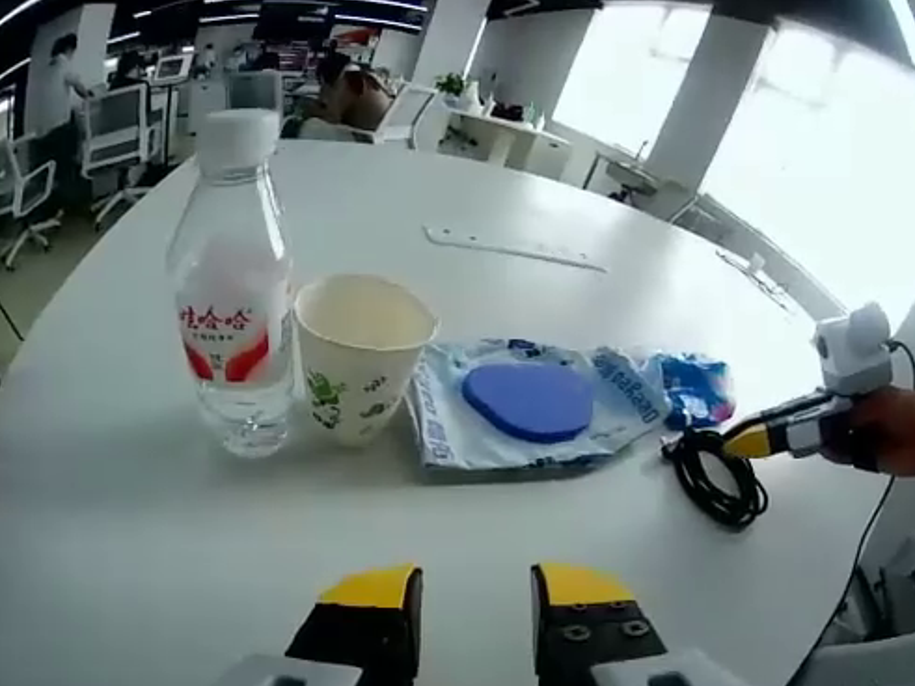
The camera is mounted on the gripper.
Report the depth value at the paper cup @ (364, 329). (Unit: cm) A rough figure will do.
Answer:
around 21 cm
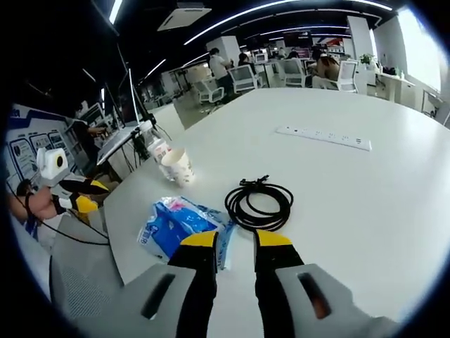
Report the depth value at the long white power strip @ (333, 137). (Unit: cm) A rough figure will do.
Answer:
around 34 cm
